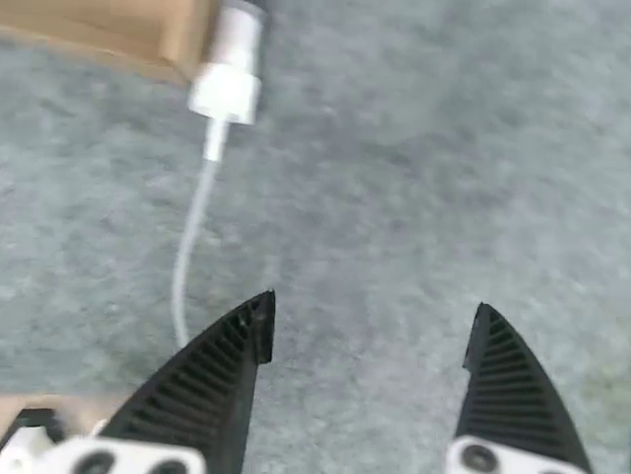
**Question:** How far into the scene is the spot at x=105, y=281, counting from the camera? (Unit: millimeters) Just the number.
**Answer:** 193

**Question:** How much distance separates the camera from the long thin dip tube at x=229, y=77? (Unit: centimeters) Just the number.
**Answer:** 16.7

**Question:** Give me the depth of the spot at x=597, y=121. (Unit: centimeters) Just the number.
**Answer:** 21.4

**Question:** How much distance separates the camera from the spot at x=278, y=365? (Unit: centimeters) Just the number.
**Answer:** 21.5

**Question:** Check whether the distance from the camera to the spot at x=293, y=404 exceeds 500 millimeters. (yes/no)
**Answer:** no

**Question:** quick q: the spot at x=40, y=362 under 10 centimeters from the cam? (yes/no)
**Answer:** no

